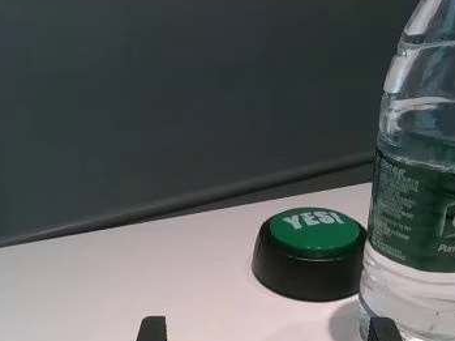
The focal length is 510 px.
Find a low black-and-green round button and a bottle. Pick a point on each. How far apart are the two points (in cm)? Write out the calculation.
Low black-and-green round button: pixel (310, 246), depth ≈ 34.0 cm
Bottle: pixel (449, 120), depth ≈ 21.9 cm
Difference in the image plane ≈ 7.8 cm
Depth difference = 34.0 − 21.9 = 12.1 cm
Total distance = √(difference in the image plane² + depth difference²) = √(7.8² + 12.1²) = 14.4 cm
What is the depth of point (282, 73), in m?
0.977
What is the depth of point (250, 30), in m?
0.909
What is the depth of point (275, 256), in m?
0.345
